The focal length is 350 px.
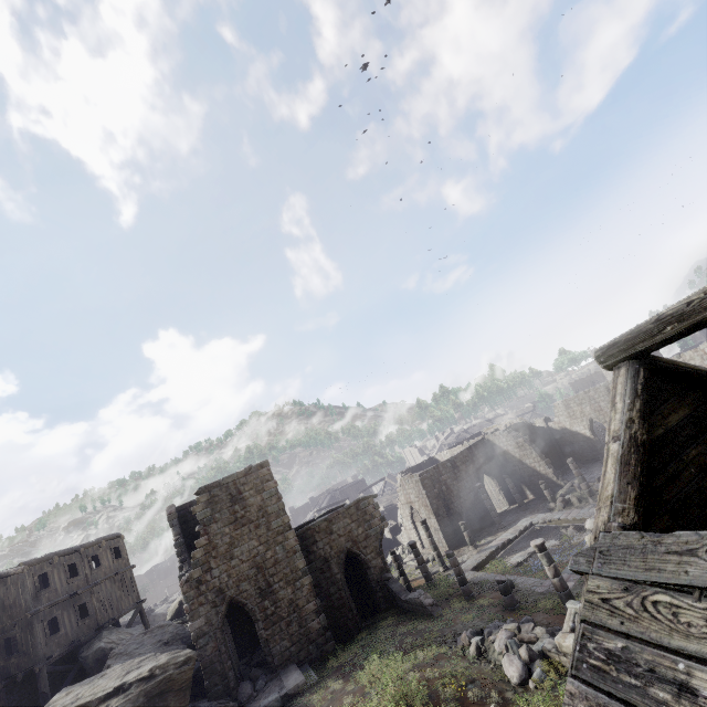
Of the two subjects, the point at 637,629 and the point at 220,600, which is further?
the point at 220,600

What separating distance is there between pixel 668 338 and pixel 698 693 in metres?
3.95

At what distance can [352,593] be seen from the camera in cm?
2373

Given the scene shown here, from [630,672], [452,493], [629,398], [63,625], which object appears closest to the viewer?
[630,672]

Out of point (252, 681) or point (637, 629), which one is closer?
point (637, 629)

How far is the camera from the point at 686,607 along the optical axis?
2.79m

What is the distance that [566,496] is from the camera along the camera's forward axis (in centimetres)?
2911

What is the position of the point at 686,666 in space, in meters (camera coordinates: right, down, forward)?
(2.43, 2.28, 2.57)

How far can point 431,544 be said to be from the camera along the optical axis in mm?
27625

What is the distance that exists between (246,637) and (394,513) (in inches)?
1121

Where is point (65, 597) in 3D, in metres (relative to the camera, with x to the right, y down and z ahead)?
(-19.00, 16.09, 23.34)

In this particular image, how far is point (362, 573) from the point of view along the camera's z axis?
24.0 meters

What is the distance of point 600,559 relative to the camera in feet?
11.9

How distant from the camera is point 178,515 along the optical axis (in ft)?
76.4

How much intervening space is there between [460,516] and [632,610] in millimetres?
33268

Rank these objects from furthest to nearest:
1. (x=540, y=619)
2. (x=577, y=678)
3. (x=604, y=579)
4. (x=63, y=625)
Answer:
(x=63, y=625) → (x=540, y=619) → (x=604, y=579) → (x=577, y=678)

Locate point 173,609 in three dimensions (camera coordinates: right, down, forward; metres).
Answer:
(-15.95, 22.72, 31.41)

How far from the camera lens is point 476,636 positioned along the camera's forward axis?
46.8 feet

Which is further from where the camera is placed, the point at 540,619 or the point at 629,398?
the point at 540,619

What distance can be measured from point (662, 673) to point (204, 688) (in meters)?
22.8

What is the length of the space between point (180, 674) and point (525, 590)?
17.1m

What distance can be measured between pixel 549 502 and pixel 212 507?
2684 cm

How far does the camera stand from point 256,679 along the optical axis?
1717 cm
